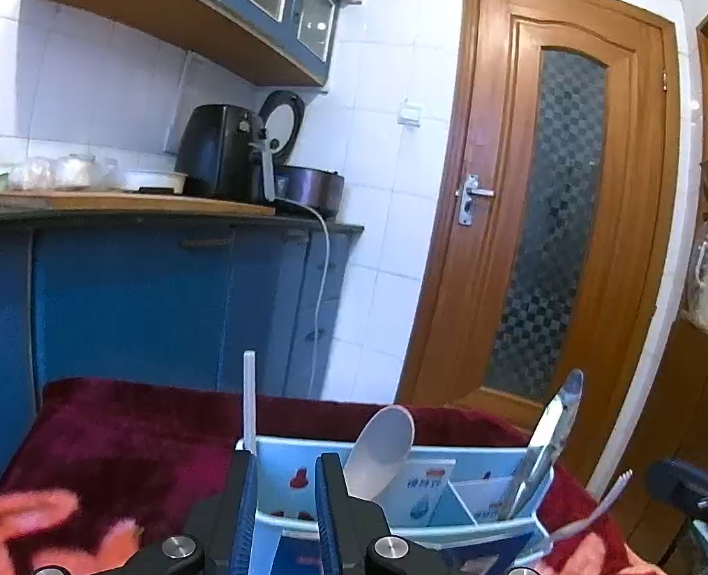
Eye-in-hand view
1. From the camera, how far is pixel x=63, y=173? In cm, please. Format: JSON
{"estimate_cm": 72}
2. Please report the distance between the lens and pixel x=141, y=228. In cm, please. Format: JSON
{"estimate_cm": 60}
3. Based on this photo, what's the distance between pixel x=143, y=166 and pixel x=504, y=323? In cm, please. Format: JSON
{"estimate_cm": 129}
